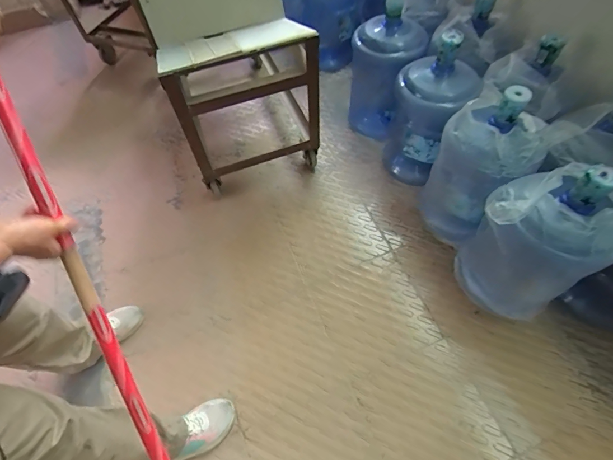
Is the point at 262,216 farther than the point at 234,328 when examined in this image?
Yes

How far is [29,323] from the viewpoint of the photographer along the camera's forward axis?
644mm

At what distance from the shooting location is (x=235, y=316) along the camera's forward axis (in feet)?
3.484

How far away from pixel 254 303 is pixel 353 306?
306 mm

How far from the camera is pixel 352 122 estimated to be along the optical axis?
1.537m

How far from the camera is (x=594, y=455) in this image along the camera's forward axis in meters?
0.848

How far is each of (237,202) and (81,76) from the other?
1560 mm

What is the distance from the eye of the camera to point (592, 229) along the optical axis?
69.9 centimetres

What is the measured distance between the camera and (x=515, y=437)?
2.869 feet

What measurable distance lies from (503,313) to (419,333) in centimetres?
24.0

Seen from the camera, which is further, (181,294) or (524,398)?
(181,294)

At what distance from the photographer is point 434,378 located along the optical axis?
0.953 metres

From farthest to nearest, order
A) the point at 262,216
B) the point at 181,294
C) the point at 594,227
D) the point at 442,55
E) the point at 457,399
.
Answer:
the point at 262,216, the point at 181,294, the point at 442,55, the point at 457,399, the point at 594,227

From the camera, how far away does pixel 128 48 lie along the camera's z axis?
5.826ft

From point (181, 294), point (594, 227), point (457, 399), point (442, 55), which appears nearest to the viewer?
point (594, 227)

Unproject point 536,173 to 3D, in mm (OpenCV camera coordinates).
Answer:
(563, -138, 845)

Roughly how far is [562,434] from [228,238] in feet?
3.599

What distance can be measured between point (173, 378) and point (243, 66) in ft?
4.908

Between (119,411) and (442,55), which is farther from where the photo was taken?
(442,55)

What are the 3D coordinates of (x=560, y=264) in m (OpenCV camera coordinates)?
(0.557, 0.077, 0.755)

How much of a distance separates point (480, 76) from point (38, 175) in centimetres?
119.7

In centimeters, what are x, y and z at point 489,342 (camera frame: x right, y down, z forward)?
(53.3, 32.8, 100.5)

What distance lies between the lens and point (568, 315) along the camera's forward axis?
40.53 inches
